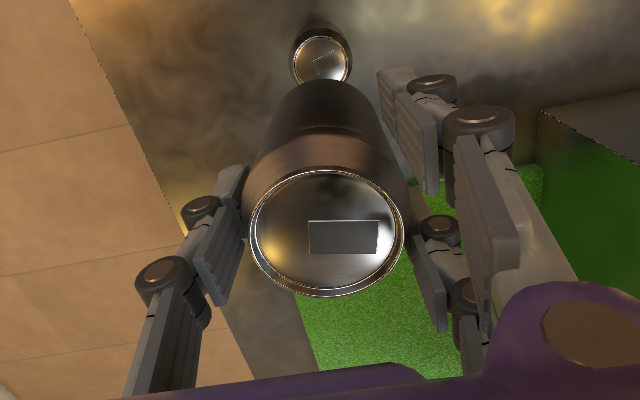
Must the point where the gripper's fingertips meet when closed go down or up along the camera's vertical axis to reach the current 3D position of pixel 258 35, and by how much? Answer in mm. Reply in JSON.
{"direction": "up", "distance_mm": 197}

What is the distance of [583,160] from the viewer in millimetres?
420

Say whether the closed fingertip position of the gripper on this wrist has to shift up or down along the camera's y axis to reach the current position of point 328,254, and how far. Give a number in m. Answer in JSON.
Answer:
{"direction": "down", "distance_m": 0.023}

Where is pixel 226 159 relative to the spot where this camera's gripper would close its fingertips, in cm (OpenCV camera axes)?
(-13.5, -5.5, 38.1)

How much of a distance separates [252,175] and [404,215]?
5.5cm

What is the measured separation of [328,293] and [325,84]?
0.352ft

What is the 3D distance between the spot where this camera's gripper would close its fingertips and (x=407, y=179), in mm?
420

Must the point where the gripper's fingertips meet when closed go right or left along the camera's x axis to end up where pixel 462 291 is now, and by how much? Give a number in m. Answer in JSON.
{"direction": "right", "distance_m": 0.042}

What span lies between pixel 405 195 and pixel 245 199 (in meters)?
0.06

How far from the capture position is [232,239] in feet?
0.43

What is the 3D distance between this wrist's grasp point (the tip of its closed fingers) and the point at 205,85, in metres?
0.39

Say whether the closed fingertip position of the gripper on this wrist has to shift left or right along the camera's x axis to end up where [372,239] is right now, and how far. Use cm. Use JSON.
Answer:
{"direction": "right", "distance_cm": 1.8}

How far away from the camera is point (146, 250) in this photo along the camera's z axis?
1.76 meters

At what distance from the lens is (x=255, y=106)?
1.606 feet

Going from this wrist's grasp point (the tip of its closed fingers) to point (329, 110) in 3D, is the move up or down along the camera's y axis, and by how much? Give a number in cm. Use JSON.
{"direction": "up", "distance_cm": 3.2}

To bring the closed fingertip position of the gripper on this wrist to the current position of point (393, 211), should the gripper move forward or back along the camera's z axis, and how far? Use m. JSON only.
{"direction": "back", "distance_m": 0.026}

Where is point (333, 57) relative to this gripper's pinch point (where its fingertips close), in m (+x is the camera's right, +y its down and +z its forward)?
(0.013, -0.132, 0.200)

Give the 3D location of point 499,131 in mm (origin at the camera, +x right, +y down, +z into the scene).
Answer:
(37, -14, 75)

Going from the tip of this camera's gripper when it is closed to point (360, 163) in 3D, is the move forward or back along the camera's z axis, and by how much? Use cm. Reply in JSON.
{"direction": "back", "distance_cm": 3.0}

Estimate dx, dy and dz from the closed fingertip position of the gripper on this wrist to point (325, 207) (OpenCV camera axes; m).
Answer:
(0.002, 0.006, -0.027)
